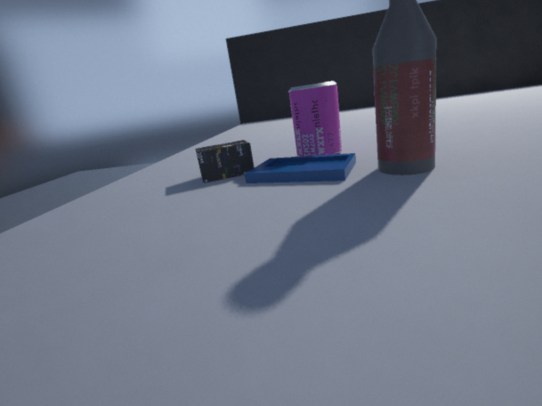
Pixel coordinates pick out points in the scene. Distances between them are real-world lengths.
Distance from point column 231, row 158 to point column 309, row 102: 5.5 in
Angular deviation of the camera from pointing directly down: 71°
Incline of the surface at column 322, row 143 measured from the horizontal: 90°
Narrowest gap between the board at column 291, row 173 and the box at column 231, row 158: 0.4 in
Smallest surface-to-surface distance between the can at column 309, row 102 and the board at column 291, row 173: 1.1 in
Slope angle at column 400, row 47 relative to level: 90°
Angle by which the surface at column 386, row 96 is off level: 90°
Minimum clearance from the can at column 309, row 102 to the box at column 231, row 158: 3.1 in
